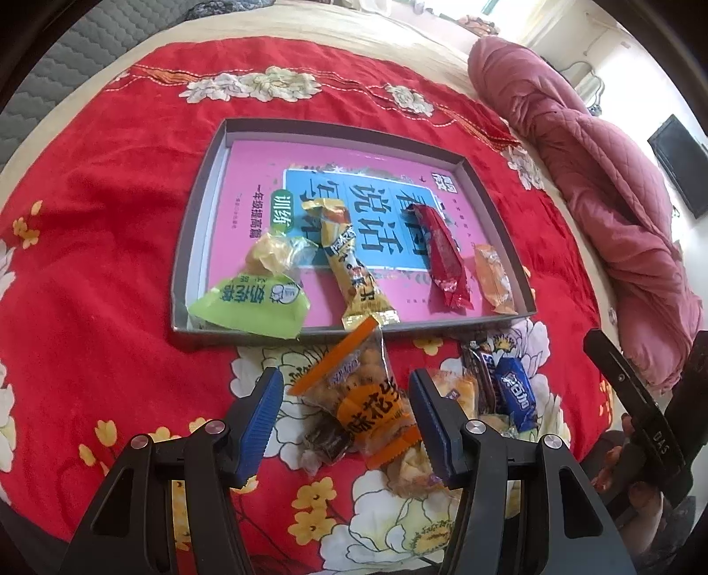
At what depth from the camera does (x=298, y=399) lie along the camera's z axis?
0.172 metres

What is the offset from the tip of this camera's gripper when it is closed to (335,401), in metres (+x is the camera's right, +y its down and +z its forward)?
(-0.007, 0.022, 0.020)

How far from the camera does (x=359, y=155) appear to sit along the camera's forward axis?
0.928 ft

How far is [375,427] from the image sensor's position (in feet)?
0.462

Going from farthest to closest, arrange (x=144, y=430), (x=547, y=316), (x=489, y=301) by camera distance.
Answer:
(x=547, y=316) → (x=489, y=301) → (x=144, y=430)

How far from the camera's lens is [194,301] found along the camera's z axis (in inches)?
6.40

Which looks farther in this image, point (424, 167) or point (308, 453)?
point (424, 167)

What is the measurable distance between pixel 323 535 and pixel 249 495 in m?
0.055

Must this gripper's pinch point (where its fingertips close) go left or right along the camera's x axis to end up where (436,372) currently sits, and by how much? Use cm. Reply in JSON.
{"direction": "right", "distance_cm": 6.2}

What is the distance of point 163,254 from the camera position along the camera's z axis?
17.5 centimetres

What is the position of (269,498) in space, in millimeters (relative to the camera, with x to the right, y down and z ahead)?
(-49, 121, 133)

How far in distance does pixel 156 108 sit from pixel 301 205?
0.905 ft

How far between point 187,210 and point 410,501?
26.3 centimetres

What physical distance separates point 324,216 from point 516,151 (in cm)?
47.5

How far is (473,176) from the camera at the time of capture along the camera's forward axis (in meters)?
0.300

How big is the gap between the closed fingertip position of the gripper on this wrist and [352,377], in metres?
0.024

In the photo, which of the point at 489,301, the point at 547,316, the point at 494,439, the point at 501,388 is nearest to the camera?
the point at 494,439

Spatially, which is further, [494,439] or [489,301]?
[489,301]

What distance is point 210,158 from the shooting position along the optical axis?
0.652ft

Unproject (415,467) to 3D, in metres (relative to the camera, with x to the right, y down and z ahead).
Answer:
(0.044, 0.107, 0.151)

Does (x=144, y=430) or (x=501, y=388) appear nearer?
(x=144, y=430)

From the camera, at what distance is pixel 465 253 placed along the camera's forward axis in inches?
10.59

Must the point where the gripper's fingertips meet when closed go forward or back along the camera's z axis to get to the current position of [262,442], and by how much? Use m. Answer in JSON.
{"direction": "back", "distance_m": 0.043}

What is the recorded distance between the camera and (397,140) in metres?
0.280

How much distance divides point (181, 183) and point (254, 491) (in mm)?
248

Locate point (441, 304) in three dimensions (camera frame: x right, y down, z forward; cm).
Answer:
(8.2, 0.1, 23.1)
